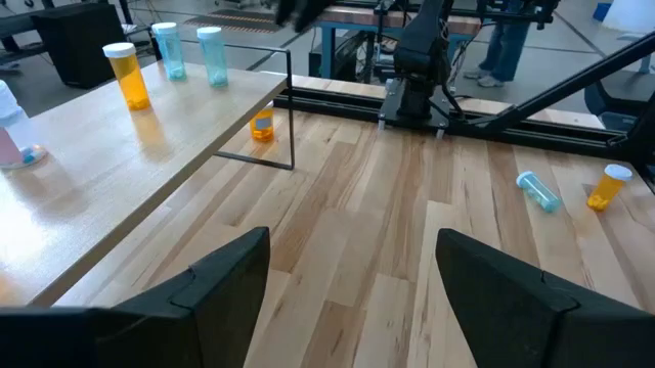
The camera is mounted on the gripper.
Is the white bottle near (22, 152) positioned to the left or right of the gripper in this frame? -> left
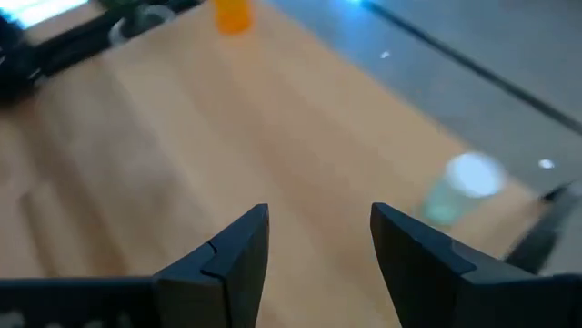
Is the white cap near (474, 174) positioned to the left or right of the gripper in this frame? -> right
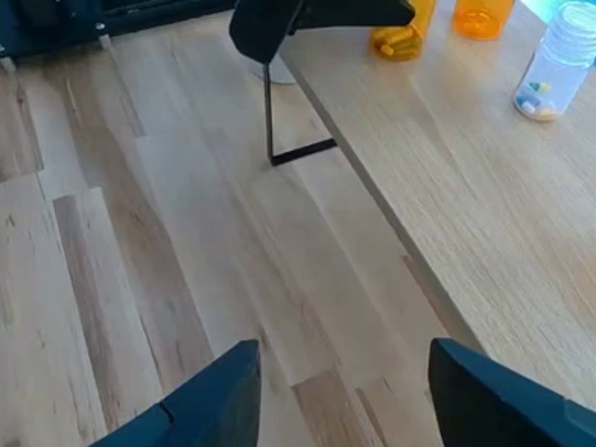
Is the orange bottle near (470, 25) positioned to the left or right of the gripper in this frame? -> right
